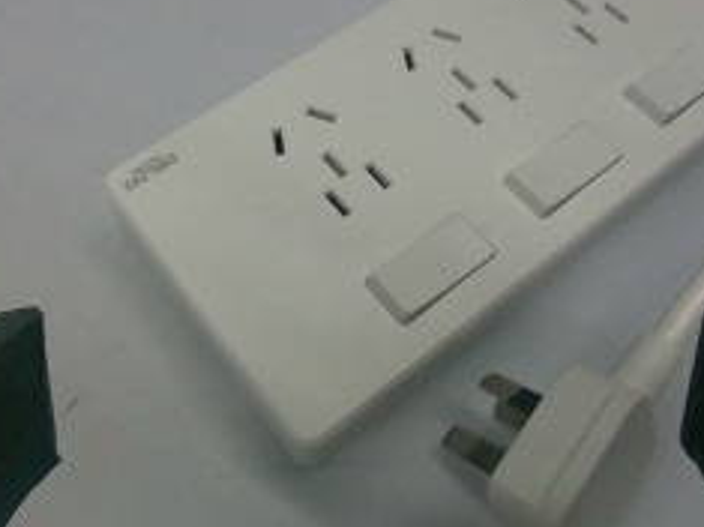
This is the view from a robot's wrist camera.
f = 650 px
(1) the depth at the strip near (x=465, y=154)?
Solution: 16.7 cm
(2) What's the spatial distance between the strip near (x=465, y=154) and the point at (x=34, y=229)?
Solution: 12.1 cm
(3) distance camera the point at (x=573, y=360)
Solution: 17.1 cm
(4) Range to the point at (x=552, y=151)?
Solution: 16.7 cm
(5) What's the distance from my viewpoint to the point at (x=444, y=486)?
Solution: 15.6 cm
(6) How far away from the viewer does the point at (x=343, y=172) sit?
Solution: 16.3 cm
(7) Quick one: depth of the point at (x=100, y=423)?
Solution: 15.7 cm
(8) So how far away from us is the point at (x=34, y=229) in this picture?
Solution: 18.0 cm
